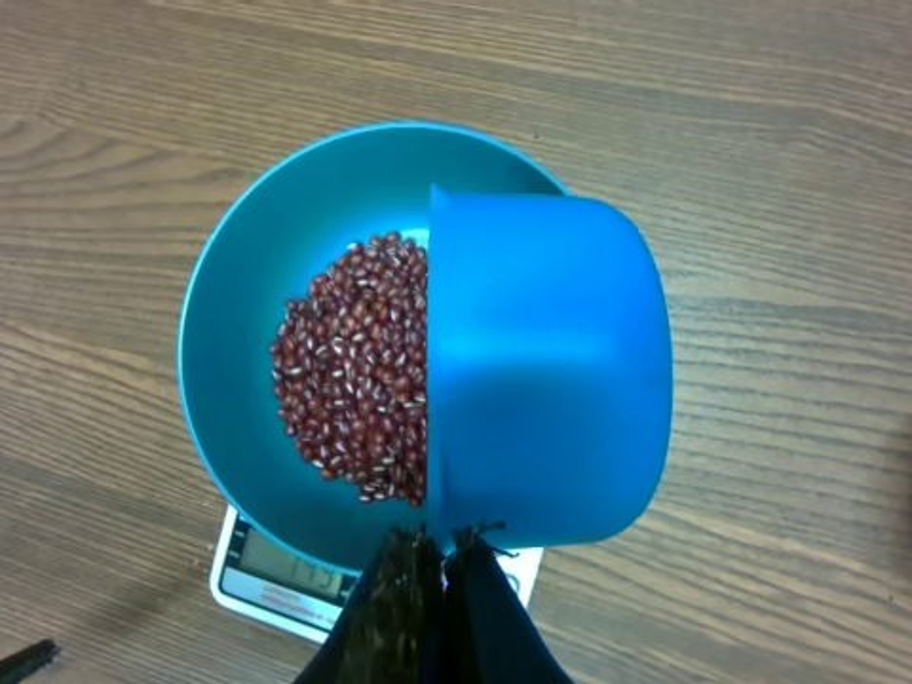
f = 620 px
[request] how much to move the arm left or right and up or down so it lines up with the scale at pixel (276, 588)
Give it in centimeters. Don't use digits.
[reply] Left by nine centimetres, down by sixteen centimetres
[request] What's the forward offset of the scale from the fingertips along the tool axis (centimeters)? Don't use digits.
[reply] Fifteen centimetres
